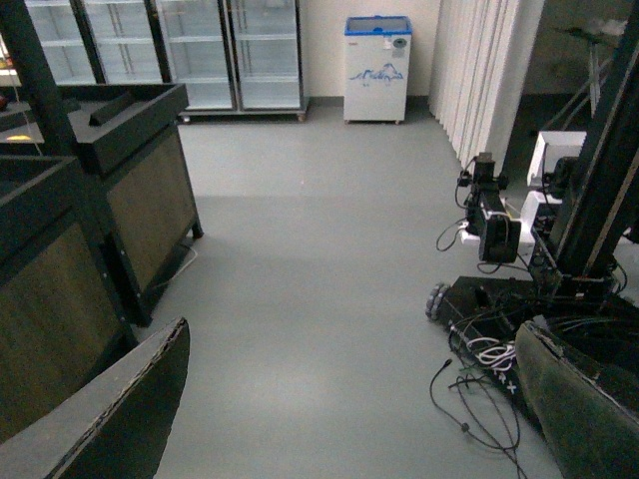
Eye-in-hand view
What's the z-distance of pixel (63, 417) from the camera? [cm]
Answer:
Its depth is about 6.6 cm.
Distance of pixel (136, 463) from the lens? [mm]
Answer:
77 mm.
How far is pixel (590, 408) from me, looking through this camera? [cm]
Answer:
Its depth is about 7.6 cm.
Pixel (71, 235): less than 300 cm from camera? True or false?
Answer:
true
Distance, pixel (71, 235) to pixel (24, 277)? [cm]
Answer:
My estimate is 18.2 cm.
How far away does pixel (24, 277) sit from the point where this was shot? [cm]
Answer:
88.2 cm.
